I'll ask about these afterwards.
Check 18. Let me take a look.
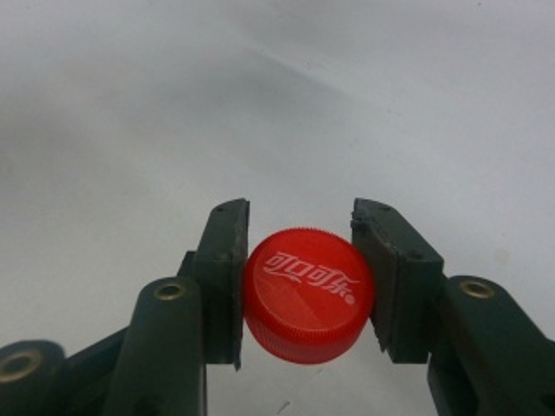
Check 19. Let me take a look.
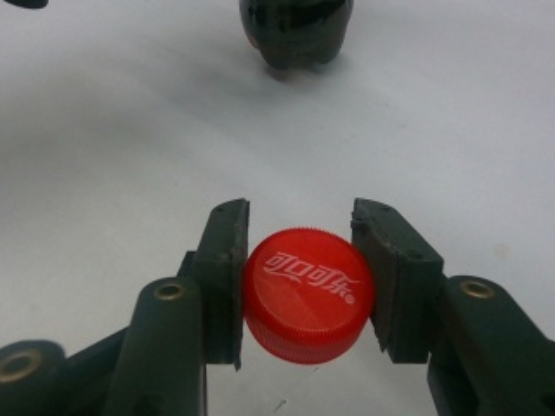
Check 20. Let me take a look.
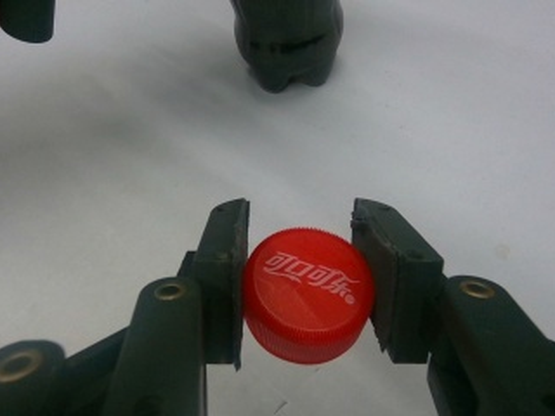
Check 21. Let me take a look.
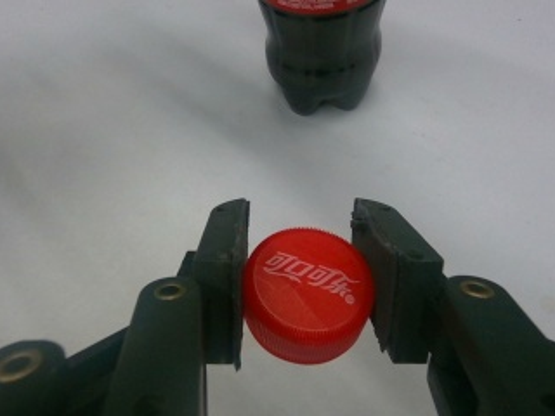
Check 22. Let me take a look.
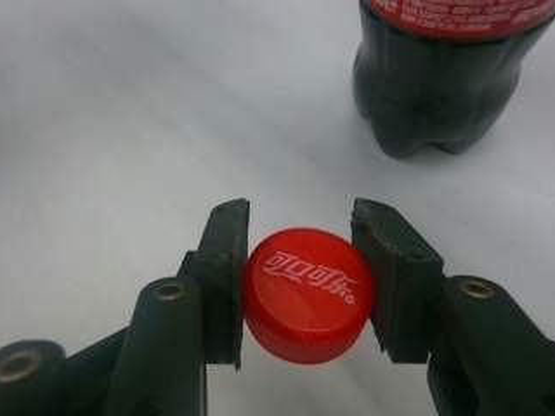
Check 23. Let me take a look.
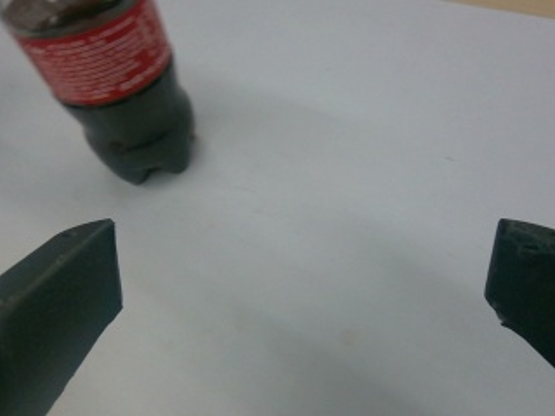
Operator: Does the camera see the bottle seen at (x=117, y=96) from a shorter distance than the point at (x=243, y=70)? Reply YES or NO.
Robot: YES.
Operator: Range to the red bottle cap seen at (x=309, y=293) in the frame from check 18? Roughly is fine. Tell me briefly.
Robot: Roughly 80 mm.
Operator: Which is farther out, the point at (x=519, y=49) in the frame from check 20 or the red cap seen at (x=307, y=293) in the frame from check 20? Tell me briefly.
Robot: Probably the point at (x=519, y=49) in the frame from check 20.
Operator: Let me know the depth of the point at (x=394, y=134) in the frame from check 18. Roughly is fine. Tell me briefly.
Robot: The camera is 206 mm from the point at (x=394, y=134) in the frame from check 18.
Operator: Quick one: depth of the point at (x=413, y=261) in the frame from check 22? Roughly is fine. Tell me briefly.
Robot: Looks like 73 mm.
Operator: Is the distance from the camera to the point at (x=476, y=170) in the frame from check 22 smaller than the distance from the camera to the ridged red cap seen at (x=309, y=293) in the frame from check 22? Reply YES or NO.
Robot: NO.
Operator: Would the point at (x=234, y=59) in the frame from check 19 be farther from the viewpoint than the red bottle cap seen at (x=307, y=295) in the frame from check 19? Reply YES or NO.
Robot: YES.
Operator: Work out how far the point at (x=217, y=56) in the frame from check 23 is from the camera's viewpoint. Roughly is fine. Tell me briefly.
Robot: 286 mm from the camera.
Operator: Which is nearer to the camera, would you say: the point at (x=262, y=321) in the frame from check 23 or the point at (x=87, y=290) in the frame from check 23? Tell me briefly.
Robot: The point at (x=87, y=290) in the frame from check 23 is closest.
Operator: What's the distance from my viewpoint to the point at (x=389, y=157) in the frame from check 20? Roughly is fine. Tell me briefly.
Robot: Depth: 194 mm.
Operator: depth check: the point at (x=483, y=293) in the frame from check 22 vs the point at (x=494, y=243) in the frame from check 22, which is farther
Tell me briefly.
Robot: My answer is the point at (x=494, y=243) in the frame from check 22.
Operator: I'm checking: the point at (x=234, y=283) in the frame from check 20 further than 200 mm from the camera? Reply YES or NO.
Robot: NO.
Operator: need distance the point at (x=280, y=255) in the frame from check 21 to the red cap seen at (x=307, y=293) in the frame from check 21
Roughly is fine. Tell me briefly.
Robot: Around 11 mm.
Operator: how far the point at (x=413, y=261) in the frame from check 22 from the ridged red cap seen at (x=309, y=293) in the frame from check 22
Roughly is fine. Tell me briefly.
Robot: Looks like 22 mm.
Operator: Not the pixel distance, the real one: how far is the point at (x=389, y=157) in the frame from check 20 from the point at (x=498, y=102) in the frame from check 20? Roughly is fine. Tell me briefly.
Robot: I get 68 mm.
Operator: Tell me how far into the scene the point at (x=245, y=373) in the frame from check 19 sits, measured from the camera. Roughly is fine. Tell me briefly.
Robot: I'd estimate 149 mm.
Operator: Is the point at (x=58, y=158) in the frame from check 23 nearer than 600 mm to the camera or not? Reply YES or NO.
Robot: YES.
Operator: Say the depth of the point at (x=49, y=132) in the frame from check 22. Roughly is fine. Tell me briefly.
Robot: I'd estimate 204 mm.
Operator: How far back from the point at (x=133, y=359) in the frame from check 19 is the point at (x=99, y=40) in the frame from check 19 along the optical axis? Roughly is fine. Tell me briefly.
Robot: 233 mm.
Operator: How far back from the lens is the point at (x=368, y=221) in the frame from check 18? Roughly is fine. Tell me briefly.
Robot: It's 92 mm away.
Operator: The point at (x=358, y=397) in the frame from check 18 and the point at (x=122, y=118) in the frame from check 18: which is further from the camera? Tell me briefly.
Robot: The point at (x=122, y=118) in the frame from check 18 is the farther one.
